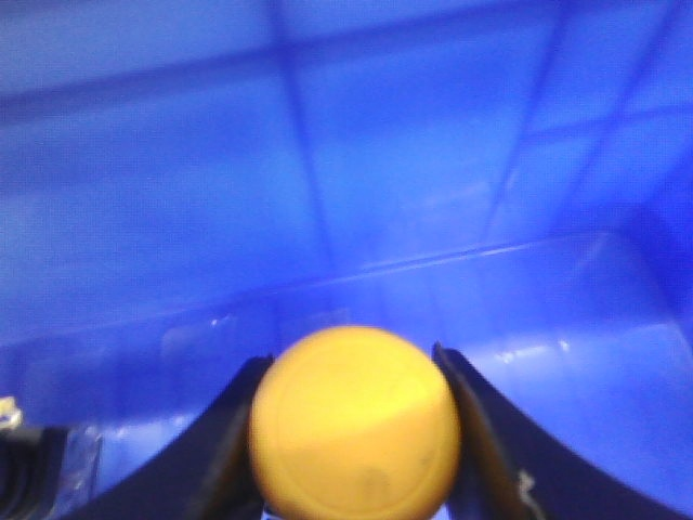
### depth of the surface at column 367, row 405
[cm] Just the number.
9.0

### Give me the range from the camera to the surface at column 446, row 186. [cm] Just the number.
18.2

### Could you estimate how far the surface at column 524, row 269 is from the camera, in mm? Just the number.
230

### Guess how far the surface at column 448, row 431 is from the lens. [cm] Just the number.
9.0

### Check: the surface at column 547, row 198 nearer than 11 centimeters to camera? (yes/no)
No

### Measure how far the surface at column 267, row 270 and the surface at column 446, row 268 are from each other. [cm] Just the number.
7.8

